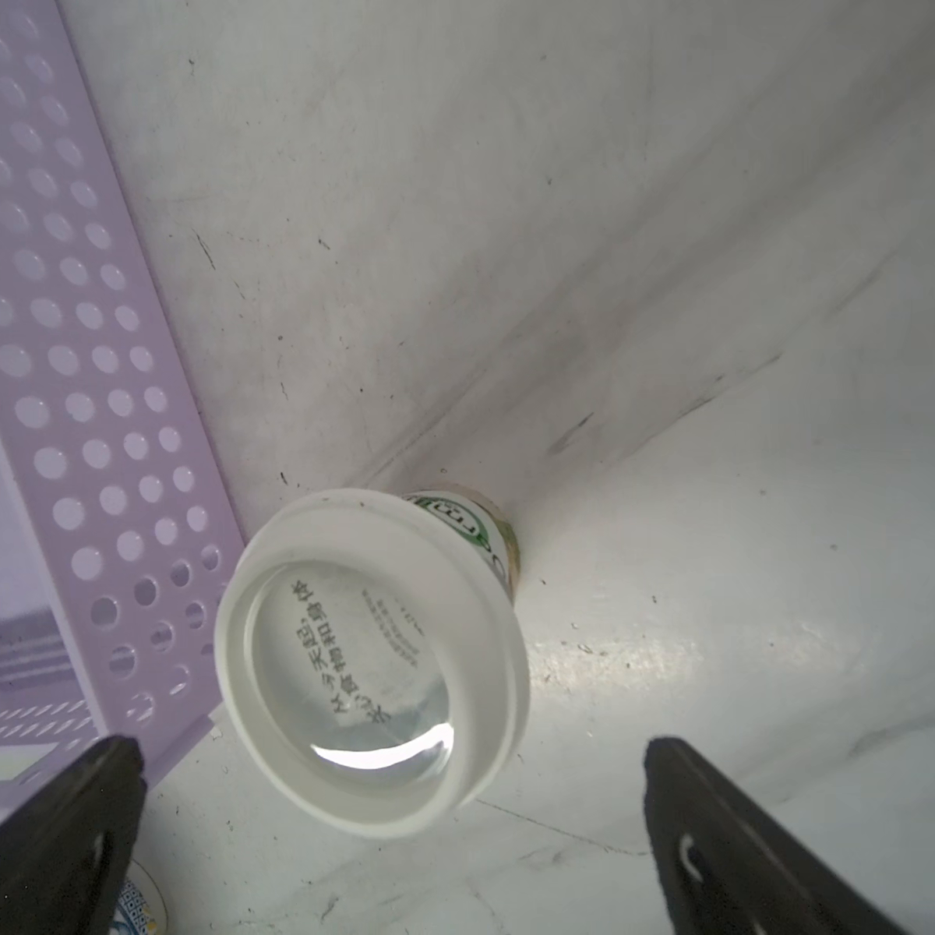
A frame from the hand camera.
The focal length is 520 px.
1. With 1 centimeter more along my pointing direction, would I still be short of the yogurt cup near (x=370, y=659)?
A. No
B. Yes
B
